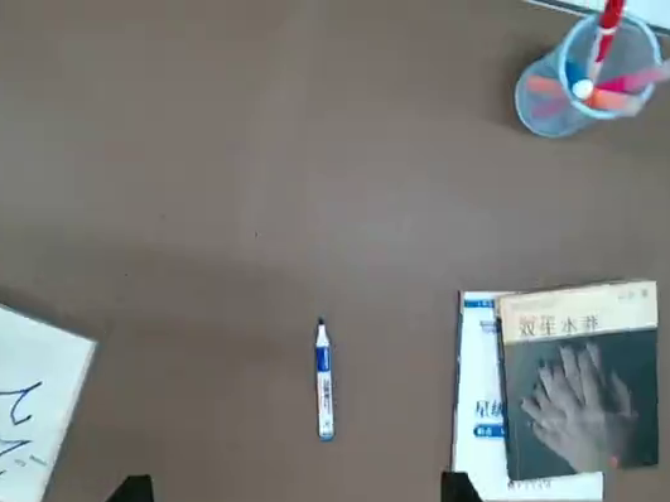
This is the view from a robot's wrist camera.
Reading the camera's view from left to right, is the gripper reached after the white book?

no

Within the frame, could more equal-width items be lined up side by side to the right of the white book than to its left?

no

